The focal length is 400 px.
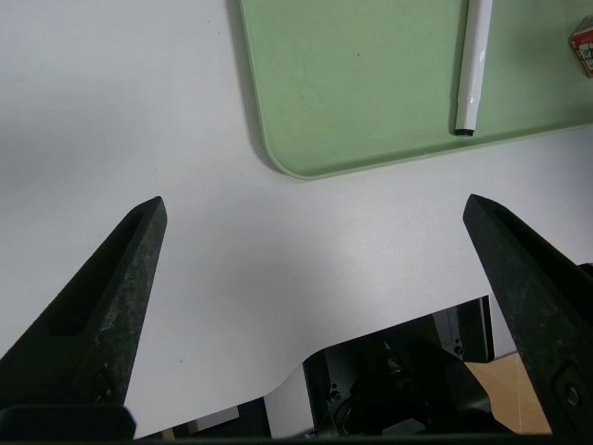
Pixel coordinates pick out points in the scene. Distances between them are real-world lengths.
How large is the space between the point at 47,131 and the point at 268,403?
1.109ft

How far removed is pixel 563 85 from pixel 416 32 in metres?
0.163

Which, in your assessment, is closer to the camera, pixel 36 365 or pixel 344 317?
pixel 36 365

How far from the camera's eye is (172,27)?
26.4cm

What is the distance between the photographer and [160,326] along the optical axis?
0.289 metres

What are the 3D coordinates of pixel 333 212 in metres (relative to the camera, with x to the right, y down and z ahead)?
(0.029, -0.008, 0.320)

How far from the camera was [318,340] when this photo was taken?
0.332 meters

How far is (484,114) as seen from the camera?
0.350 metres

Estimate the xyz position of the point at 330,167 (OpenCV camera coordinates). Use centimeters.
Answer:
(2.6, -4.3, 31.2)

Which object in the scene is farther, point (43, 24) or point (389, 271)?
point (389, 271)

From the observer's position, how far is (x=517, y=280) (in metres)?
0.097

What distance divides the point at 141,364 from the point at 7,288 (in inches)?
4.08

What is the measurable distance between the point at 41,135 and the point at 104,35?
7.6cm

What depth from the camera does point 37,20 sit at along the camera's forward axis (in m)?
0.239

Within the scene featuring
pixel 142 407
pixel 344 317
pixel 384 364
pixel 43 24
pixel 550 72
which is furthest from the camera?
pixel 384 364

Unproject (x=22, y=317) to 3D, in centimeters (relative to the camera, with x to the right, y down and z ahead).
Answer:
(-18.3, 6.4, 25.9)

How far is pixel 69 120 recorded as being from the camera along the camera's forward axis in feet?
0.826

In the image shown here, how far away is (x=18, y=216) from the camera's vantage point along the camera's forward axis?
0.250 metres

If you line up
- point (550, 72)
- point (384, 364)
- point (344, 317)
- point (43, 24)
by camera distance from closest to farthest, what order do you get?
point (43, 24), point (344, 317), point (550, 72), point (384, 364)

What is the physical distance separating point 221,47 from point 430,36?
170mm

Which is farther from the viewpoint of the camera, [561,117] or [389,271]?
[561,117]

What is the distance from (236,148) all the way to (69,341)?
231 mm

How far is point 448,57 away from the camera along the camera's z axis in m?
0.332
